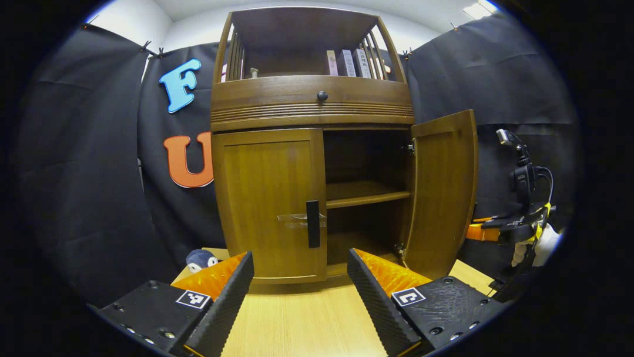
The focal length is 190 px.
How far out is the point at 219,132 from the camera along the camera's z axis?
377 millimetres

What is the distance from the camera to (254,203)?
1.377 ft

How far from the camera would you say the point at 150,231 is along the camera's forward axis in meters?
0.607

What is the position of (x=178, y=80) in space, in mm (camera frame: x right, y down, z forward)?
(-704, -572, 641)

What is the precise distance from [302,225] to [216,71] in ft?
1.647

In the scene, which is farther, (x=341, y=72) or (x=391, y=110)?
(x=341, y=72)

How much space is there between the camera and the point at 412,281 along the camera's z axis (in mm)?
90

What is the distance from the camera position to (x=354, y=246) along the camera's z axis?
0.701m

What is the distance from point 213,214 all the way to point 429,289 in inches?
36.84

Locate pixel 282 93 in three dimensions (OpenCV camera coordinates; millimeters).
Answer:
(-78, -222, 390)

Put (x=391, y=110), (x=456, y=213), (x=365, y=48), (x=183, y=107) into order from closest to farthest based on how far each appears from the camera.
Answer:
(x=456, y=213) < (x=391, y=110) < (x=365, y=48) < (x=183, y=107)

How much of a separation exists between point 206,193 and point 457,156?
95.9 centimetres

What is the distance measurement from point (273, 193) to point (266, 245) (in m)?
0.164

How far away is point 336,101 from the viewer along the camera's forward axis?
414mm

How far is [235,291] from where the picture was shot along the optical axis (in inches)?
3.60

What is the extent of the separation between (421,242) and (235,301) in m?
0.515

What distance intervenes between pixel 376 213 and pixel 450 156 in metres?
0.472

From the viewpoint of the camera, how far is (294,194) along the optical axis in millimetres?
432

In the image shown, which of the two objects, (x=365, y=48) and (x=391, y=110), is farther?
(x=365, y=48)

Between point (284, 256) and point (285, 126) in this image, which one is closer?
point (285, 126)

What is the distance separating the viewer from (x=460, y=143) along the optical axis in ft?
1.005

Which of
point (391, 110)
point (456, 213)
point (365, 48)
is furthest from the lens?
point (365, 48)

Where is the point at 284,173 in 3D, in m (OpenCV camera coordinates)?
(-0.074, -0.013, 0.419)
